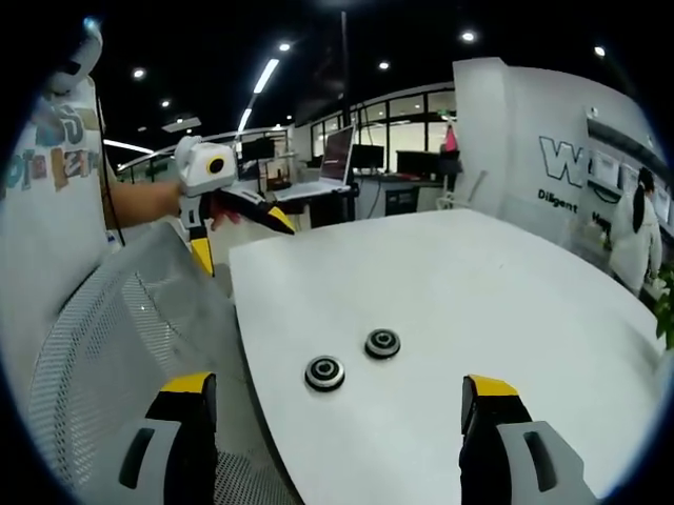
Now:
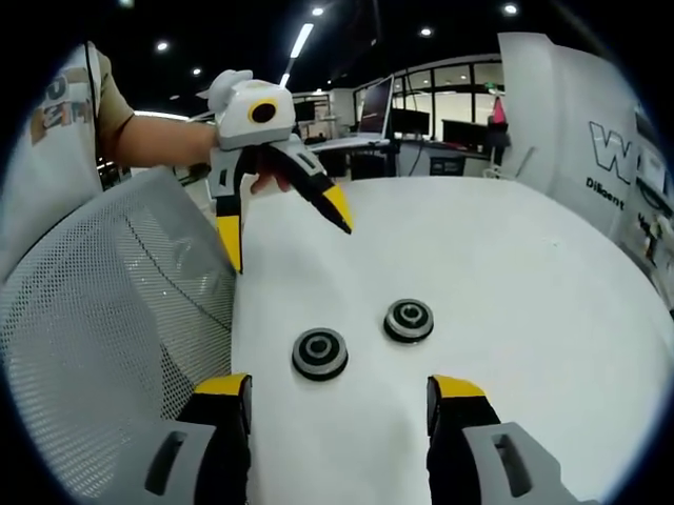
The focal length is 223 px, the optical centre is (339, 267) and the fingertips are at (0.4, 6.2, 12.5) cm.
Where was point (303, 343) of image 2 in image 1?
[313, 366]
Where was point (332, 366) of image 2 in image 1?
[336, 380]
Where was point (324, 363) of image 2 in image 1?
[330, 378]
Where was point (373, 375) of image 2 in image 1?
[363, 383]
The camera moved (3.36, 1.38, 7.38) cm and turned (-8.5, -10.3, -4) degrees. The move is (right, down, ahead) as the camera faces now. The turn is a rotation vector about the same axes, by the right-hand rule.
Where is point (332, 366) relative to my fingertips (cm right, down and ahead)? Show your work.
Same point in image 1: (336, 380)
Lens distortion: small
Corrected for the turn = (336, 380) rotated by (8.5, 10.3, 4) degrees = (369, 343)
Disparity in x = 369 - 332 = 37 px
Pixels from centre = 369 - 339 = 30 px
Depth = (focal length · move right - pixels from centre · move ahead) / disparity = (223 · 3.36 - 30 · 7.38) / 37 = (749.28 - 221.4) / 37 = 527.88 / 37 = 14.3 cm
Right of the camera ≈ -0.5 cm
Down from the camera ≈ 6.9 cm
Offset = (right, down, depth) - fingertips = (-0.5, 6.9, 14.3) - (0.4, 6.2, 12.5) = (-0.9, 0.7, 1.8) cm
Is that point where the fingertips would close? no
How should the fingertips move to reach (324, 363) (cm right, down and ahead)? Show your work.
Same point in image 1: (330, 378)
Lens distortion: small
Corrected for the turn = (330, 378) rotated by (8.5, 10.3, 4) degrees = (363, 340)
Disparity in x = 363 - 324 = 39 px
Pixels from centre = 363 - 339 = 24 px
Depth = (focal length · move right - pixels from centre · move ahead) / disparity = (223 · 3.36 - 24 · 7.38) / 39 = (749.28 - 177.12) / 39 = 572.16 / 39 = 14.7 cm
Right of the camera ≈ -1.0 cm
Down from the camera ≈ 6.8 cm
Offset = (right, down, depth) - fingertips = (-1.0, 6.8, 14.7) - (0.4, 6.2, 12.5) = (-1.4, 0.6, 2.2) cm
Is that point where the fingertips would close? no
